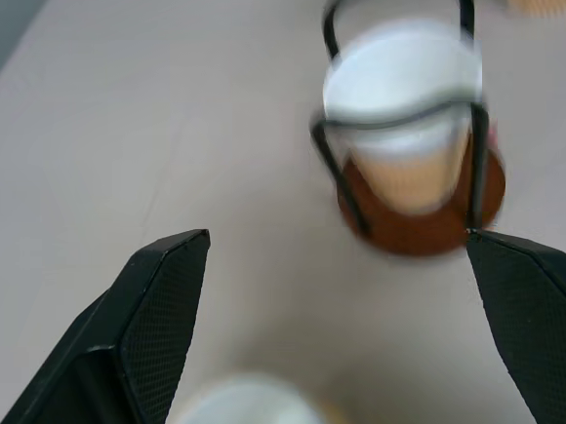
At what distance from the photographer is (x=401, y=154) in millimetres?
177

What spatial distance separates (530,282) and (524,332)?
1.1 cm

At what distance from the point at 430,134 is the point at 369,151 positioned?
0.098 feet

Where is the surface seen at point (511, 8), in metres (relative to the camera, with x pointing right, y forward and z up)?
(0.178, 0.291, 0.160)

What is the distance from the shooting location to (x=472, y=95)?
0.547 feet

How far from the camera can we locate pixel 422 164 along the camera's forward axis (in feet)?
0.607

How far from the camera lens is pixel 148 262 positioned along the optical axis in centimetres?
7.4

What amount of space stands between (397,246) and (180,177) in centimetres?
21.0

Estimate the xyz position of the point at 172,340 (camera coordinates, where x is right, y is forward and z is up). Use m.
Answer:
(-0.022, 0.077, -0.026)

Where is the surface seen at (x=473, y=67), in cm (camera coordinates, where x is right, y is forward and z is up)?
(8.4, 16.6, 6.4)

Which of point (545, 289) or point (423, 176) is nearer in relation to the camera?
point (545, 289)

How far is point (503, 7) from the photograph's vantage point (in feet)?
0.965

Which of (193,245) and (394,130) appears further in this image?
(394,130)

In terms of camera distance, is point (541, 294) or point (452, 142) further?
point (452, 142)

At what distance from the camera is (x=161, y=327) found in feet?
0.235

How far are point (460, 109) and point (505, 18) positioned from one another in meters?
0.195

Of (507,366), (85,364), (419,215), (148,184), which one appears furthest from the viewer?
(148,184)

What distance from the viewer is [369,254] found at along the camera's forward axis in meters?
0.255

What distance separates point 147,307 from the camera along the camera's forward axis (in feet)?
0.219

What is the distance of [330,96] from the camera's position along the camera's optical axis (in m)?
0.190

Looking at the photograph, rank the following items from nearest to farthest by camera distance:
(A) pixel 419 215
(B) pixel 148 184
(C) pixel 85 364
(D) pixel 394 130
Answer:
(C) pixel 85 364, (D) pixel 394 130, (A) pixel 419 215, (B) pixel 148 184

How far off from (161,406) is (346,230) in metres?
0.208
